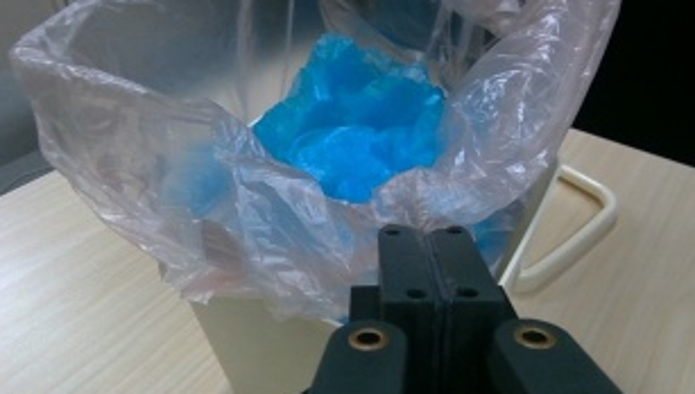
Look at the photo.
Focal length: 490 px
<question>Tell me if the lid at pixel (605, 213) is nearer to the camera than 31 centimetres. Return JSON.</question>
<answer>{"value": false}</answer>
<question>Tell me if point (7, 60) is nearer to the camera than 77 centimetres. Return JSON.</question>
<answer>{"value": false}</answer>
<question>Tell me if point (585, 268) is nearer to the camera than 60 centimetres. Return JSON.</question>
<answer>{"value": true}</answer>
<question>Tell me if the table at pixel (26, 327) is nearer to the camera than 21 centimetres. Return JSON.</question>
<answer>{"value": false}</answer>
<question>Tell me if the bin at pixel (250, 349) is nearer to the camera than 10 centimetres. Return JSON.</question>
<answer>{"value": false}</answer>
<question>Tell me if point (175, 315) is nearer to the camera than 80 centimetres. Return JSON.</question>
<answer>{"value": true}</answer>
